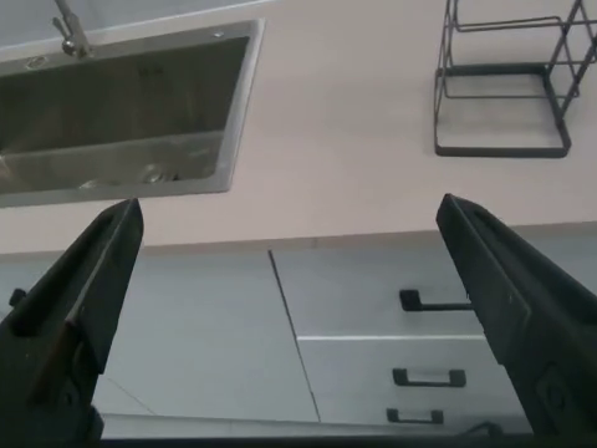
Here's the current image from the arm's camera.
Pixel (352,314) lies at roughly 19 inches from the camera.
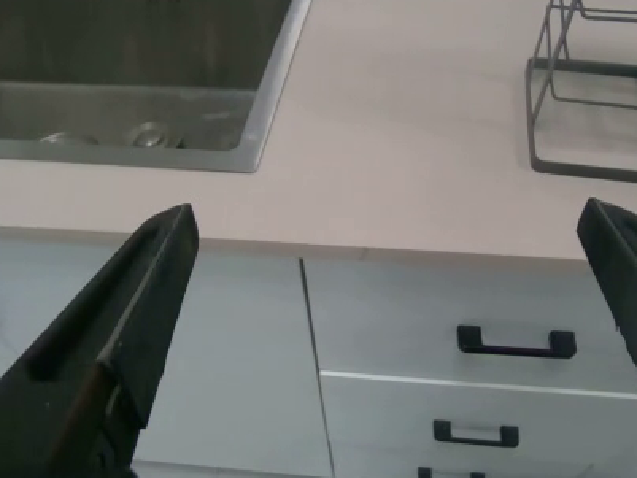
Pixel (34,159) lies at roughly 17 inches from the camera.
